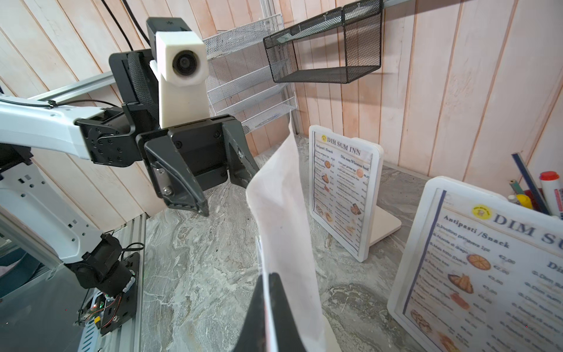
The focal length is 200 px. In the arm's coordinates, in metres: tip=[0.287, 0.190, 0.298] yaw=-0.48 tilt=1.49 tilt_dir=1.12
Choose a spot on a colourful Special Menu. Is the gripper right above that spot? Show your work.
Colourful Special Menu: pixel (481, 292)
Going straight down, the gripper lands at: (271, 285)
Error right in the picture ≈ 0.173 m
Error up in the picture ≈ 0.060 m, after correcting for the viewing angle (in raw pixels, the point is below the landing spot)
Picture right, in the arm's axes = (cos(yaw), sin(yaw)) = (cos(-0.48), sin(-0.48)) = (0.887, -0.462)
Picture up, in the arm's axes = (-sin(yaw), cos(yaw)) = (0.462, 0.887)
Move = error right * picture right + error up * picture up = 0.173 * (0.887, -0.462) + 0.060 * (0.462, 0.887) = (0.181, -0.027) m
Goal = tip + move = (0.287, 0.190) + (0.181, -0.027) = (0.468, 0.163) m
Distance to move = sqrt(0.181^2 + (-0.027)^2) = 0.183 m
Lined up (within 0.02 m)? 0.183 >= 0.02, so no
